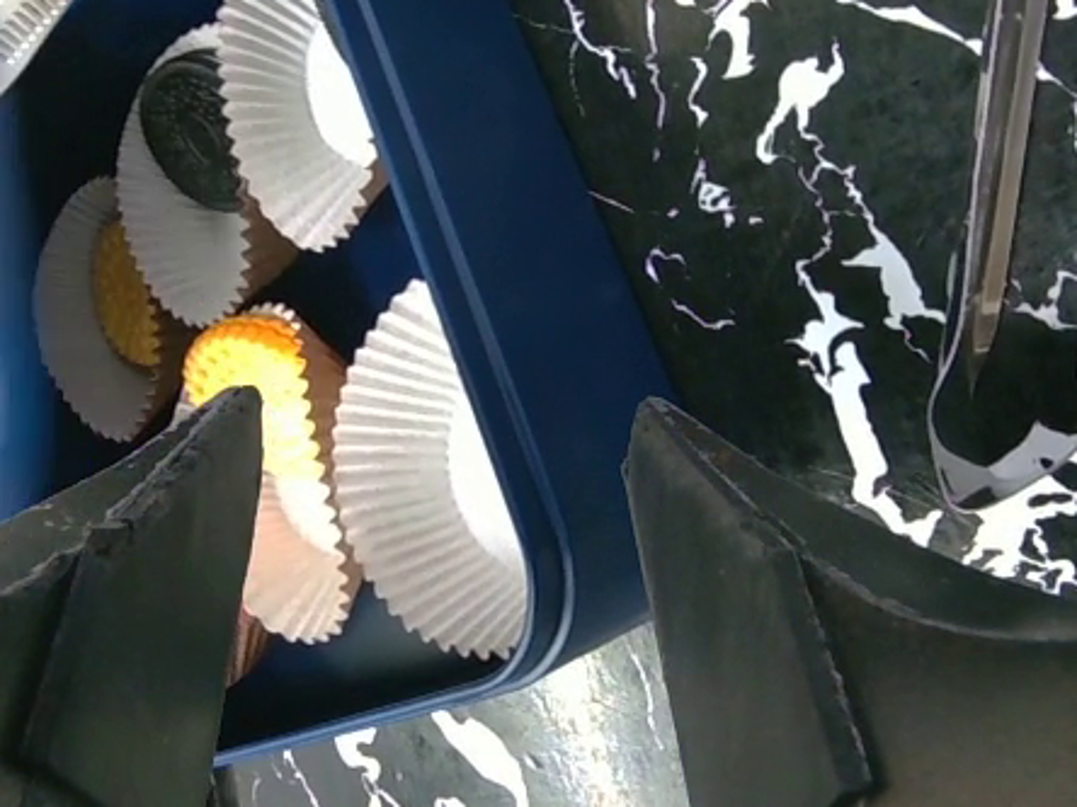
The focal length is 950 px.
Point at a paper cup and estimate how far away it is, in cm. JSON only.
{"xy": [418, 490], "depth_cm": 21.6}
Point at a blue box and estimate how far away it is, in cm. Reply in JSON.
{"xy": [488, 212], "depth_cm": 17.6}
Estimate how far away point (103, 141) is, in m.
0.299
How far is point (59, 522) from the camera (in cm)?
9.3
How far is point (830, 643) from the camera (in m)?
0.070
